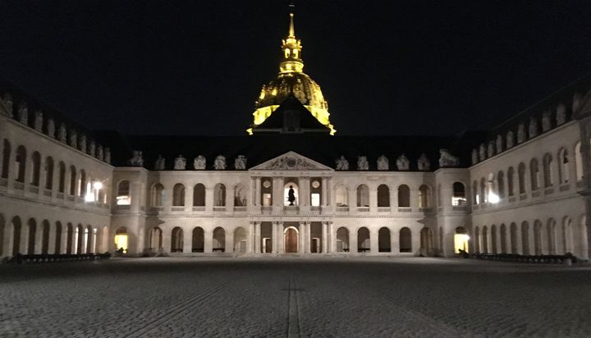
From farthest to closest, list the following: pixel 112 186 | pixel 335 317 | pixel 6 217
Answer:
pixel 112 186, pixel 6 217, pixel 335 317

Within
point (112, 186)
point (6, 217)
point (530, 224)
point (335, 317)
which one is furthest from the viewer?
point (112, 186)

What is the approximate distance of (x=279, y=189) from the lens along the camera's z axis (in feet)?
241

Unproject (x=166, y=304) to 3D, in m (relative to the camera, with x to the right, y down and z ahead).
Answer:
(-3.45, 3.62, 15.44)

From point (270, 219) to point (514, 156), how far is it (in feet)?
99.4

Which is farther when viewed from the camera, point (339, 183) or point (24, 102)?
point (339, 183)

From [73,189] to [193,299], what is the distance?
46884mm

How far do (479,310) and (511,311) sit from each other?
76 centimetres

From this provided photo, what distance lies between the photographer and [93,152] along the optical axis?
64.0 meters

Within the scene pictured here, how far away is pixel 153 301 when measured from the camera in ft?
53.1

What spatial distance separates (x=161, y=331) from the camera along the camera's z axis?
11172 mm

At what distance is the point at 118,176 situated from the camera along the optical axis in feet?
234

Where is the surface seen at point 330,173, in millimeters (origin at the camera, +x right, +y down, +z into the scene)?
(4428, 573, 73500)

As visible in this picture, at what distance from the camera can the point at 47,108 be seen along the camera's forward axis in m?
57.1

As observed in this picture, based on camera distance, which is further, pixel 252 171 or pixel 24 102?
pixel 252 171

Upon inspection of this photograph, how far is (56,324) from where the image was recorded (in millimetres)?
11859

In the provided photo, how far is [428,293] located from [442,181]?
2153 inches

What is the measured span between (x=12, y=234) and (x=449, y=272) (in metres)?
35.9

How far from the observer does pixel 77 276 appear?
26.5 m

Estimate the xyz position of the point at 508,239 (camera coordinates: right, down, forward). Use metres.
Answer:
(21.55, 7.18, 58.59)

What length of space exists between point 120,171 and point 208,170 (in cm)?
1088

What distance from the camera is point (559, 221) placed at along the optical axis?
47281 millimetres

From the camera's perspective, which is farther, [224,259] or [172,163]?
[172,163]
